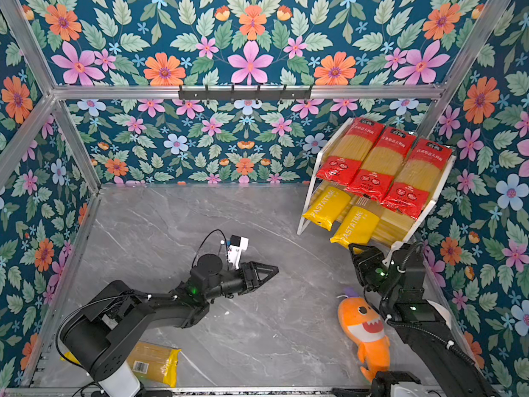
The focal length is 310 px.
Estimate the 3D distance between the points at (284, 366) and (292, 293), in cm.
21.3
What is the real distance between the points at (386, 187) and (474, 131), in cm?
36.1
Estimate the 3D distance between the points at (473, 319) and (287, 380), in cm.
56.2
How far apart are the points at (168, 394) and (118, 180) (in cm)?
81.6
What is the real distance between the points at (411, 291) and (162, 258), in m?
0.717
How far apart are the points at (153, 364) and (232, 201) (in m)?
0.618
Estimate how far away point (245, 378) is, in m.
0.806
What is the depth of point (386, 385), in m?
0.664
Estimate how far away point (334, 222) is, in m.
0.917
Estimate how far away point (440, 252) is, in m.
1.003
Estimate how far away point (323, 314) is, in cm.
90.5
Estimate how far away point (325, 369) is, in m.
0.816
